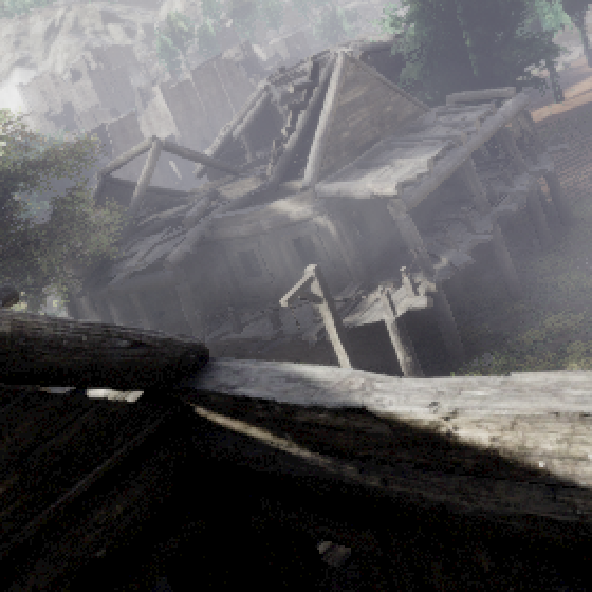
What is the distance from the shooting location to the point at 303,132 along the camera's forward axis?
22968mm

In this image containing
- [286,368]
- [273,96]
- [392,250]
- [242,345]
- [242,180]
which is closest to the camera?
[286,368]

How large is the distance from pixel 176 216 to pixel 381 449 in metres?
23.9

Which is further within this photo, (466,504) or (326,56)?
(326,56)

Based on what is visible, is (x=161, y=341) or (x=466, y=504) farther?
(x=161, y=341)

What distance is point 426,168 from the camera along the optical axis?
20.4m

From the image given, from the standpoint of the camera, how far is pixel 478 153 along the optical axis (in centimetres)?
2901

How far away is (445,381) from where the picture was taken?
3.79 metres

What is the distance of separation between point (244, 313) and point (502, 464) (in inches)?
674

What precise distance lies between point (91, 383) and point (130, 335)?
41 centimetres

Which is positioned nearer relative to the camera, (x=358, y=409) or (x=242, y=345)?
(x=358, y=409)

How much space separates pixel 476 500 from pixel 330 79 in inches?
783

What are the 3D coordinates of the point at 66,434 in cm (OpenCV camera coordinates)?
(-147, 88, 410)

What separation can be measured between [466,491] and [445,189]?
2486cm

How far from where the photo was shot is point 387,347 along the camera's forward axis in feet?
68.1

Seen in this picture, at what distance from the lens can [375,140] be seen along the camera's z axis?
76.1ft

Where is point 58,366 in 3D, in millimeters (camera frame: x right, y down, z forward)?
(-1480, 439, 3997)

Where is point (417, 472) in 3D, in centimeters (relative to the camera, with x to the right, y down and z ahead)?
(64, 98, 385)

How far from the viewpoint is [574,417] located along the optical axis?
3.12 metres

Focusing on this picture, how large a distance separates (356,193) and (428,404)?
16033mm

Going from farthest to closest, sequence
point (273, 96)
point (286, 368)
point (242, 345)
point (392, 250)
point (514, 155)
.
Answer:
1. point (273, 96)
2. point (514, 155)
3. point (242, 345)
4. point (392, 250)
5. point (286, 368)

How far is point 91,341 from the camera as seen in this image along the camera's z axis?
4171 millimetres

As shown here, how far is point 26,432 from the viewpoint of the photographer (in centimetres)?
390
